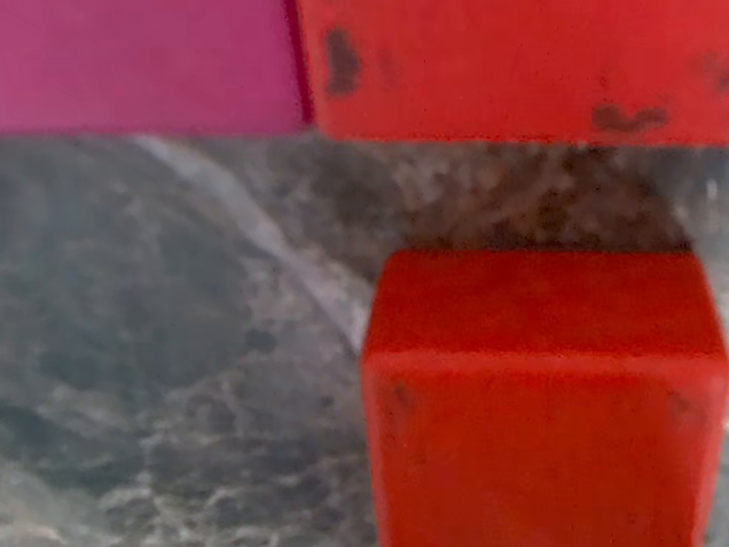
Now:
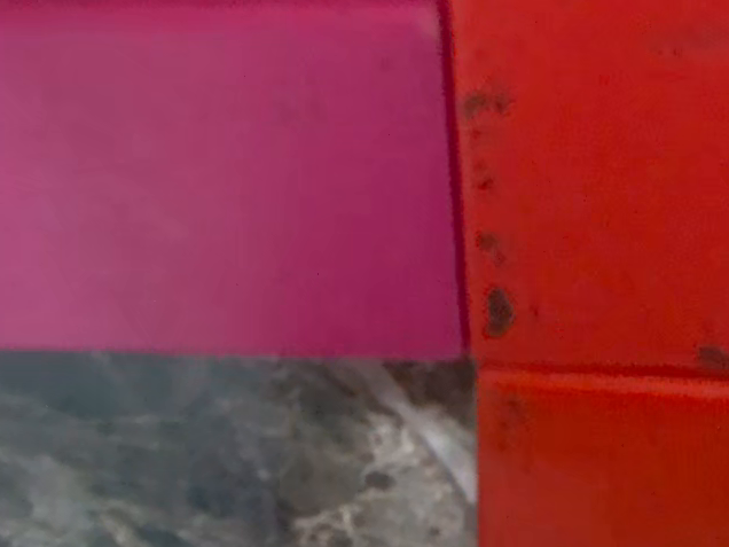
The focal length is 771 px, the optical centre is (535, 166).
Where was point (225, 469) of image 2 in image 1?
[80, 329]
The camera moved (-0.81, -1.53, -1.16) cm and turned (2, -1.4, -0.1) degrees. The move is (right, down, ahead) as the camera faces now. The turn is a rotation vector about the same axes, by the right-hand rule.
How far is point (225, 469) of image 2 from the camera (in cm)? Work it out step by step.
In image 1: (80, 329)
Lens distortion: small, but non-square pixels can throw off triangulation
Depth by eye: about 9.2 cm
